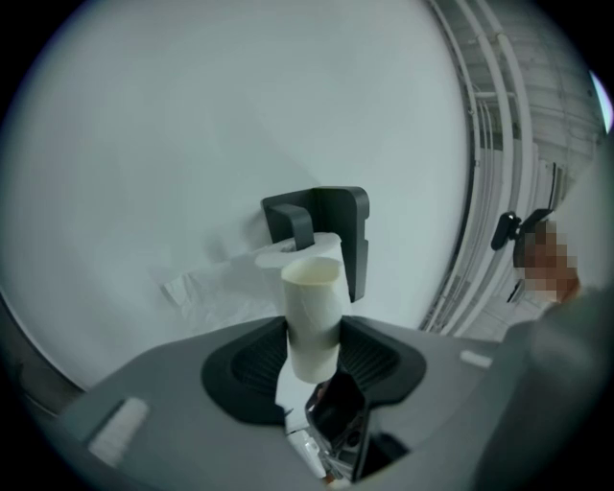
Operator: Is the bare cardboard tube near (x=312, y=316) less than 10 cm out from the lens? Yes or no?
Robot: Yes.
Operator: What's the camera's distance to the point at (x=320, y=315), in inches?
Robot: 3.2 in.
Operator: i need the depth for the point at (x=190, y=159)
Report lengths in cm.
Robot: 11.7 cm.
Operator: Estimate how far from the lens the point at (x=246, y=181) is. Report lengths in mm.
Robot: 150 mm.
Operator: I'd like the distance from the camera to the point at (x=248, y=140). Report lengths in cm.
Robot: 13.5 cm.
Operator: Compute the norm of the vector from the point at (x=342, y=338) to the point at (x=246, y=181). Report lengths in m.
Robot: 0.177 m.
